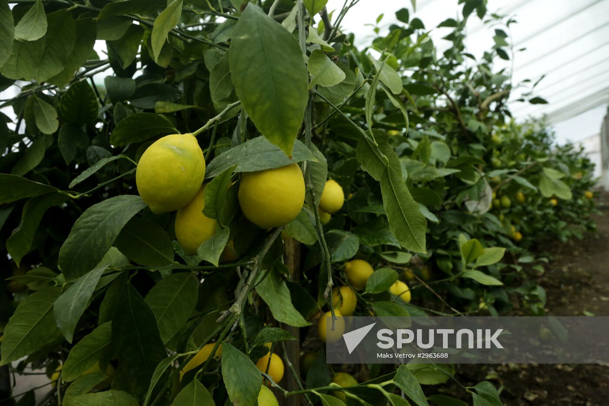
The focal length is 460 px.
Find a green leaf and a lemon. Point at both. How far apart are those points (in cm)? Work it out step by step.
Green leaf: pixel (269, 77), depth: about 32.7 cm
Lemon: pixel (170, 172), depth: about 41.5 cm
Gap across the image: about 11.5 cm
Depth gap = 41.5 - 32.7 = 8.8 cm
Straight-line distance = sqrt(gap across the image^2 + depth gap^2) = sqrt(11.5^2 + 8.8^2) = 14.5 cm
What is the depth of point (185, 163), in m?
0.424
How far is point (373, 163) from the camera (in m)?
0.540
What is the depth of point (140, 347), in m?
0.466
